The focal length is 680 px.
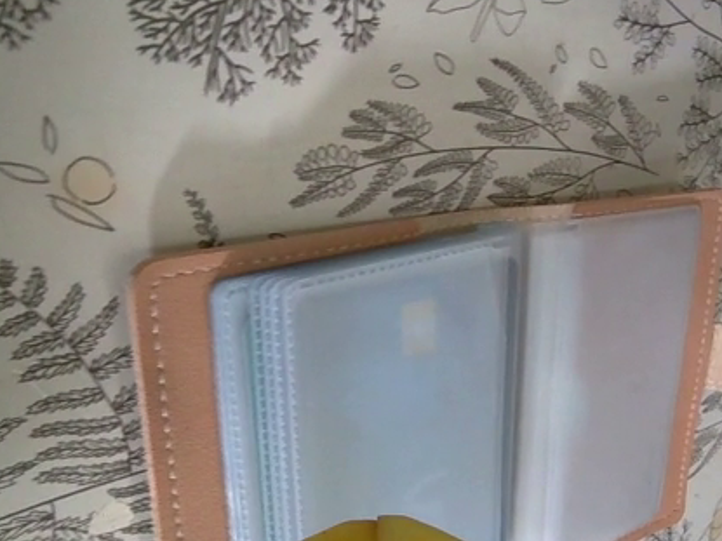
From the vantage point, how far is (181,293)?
0.359ft

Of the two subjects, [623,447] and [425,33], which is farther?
[623,447]

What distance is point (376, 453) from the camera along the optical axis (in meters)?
0.13

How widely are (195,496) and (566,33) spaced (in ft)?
0.41

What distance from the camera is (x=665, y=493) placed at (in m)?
0.20

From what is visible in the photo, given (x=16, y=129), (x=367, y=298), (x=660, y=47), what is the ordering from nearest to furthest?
(x=16, y=129), (x=367, y=298), (x=660, y=47)

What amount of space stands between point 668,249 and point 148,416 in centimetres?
13.3

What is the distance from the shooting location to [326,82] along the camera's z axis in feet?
0.41

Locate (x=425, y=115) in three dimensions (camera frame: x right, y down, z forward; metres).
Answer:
(0.013, -0.031, 0.137)

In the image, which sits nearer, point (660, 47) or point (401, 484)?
point (401, 484)

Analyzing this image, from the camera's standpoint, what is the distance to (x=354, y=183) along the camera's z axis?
0.430ft

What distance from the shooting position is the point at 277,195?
0.401 ft

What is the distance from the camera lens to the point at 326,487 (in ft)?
0.41

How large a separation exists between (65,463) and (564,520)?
12.6 cm

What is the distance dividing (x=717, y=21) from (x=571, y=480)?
130 millimetres

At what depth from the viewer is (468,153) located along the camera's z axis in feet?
0.48

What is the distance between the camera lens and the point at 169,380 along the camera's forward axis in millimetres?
112

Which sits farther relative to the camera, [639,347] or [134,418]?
[639,347]

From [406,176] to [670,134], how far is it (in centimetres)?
9.1

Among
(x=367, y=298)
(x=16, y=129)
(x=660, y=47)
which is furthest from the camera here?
(x=660, y=47)

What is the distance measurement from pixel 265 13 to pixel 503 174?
6.5 cm

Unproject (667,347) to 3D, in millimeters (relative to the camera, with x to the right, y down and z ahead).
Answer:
(83, 21, 182)

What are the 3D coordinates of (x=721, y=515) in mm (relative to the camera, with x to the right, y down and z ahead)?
(140, 95, 256)
